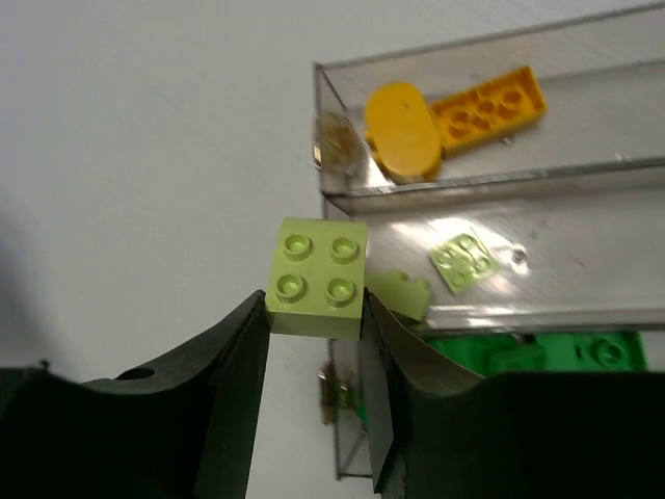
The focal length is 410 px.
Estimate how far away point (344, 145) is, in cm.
26.1
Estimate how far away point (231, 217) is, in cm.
31.8
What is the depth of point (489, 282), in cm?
26.7
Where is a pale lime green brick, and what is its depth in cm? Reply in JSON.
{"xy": [317, 274], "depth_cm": 13.7}
